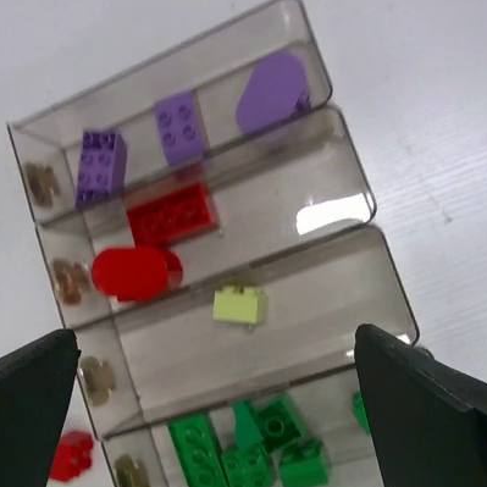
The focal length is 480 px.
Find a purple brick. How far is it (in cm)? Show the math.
Position in the image: (178, 125)
Endpoints: (160, 132), (200, 124)
Span in pixels = √((200 - 160)² + (132 - 124)²) = 41 px
Actual span ≈ 3.3 cm
Depth = focal length · actual span / span in pixels = 480 · 3.3 / 41 = 38.6 cm
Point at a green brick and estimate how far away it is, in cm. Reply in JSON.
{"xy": [193, 435], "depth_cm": 37.4}
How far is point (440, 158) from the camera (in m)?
0.34
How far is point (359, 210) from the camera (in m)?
0.35
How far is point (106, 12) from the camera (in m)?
0.41
